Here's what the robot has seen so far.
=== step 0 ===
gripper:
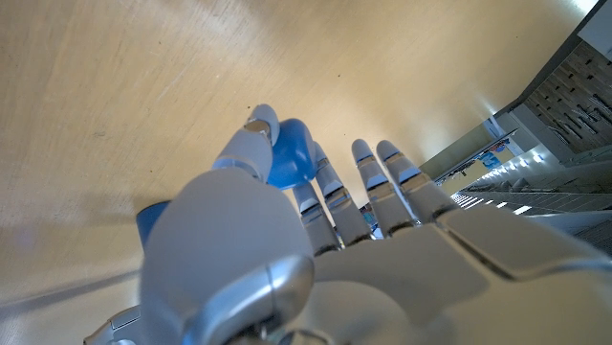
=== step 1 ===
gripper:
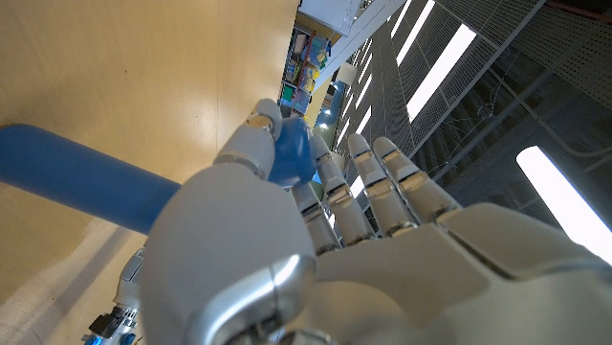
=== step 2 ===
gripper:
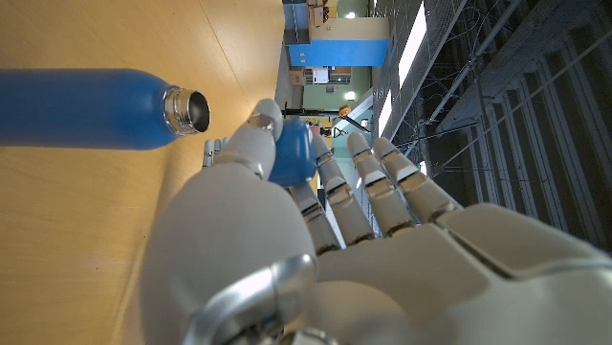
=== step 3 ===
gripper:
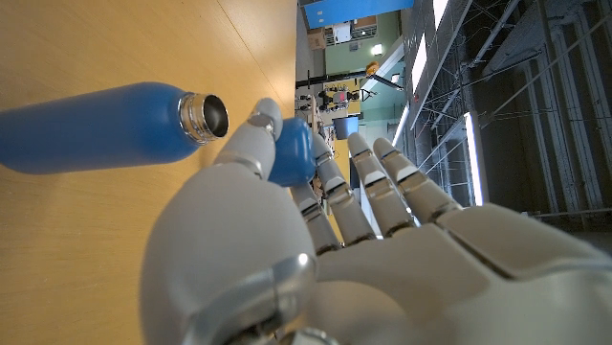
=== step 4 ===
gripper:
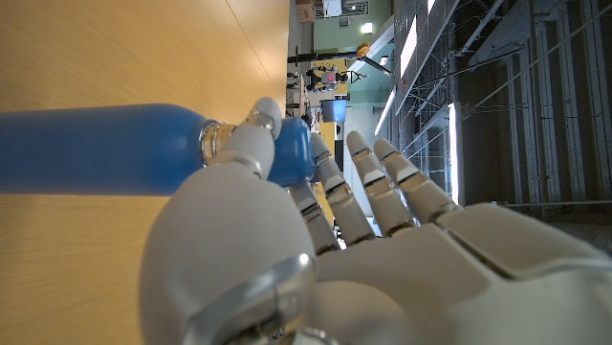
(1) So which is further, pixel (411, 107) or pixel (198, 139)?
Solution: pixel (411, 107)
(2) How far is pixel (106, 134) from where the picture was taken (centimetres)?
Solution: 14.9 centimetres
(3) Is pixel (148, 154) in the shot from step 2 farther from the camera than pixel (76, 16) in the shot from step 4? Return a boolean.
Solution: true
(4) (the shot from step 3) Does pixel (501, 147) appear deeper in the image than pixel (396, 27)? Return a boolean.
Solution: false
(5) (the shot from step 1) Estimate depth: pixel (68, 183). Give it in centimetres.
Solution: 23.1 centimetres
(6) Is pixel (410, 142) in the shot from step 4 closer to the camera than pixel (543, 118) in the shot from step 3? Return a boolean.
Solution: false
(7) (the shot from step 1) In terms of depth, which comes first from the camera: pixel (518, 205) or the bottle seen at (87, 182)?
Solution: the bottle seen at (87, 182)
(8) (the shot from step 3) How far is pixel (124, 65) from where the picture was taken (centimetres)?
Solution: 33.9 centimetres
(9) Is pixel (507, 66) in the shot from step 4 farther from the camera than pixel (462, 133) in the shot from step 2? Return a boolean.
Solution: false
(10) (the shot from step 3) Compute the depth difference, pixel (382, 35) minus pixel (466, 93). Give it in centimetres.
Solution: 174.7 centimetres
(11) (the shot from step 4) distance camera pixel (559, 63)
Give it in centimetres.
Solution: 284.5 centimetres
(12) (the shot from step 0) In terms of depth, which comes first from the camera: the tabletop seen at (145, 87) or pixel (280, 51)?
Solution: the tabletop seen at (145, 87)
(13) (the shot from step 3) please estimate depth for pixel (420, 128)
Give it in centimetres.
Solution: 574.9 centimetres
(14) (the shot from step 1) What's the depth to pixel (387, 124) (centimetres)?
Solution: 478.8 centimetres
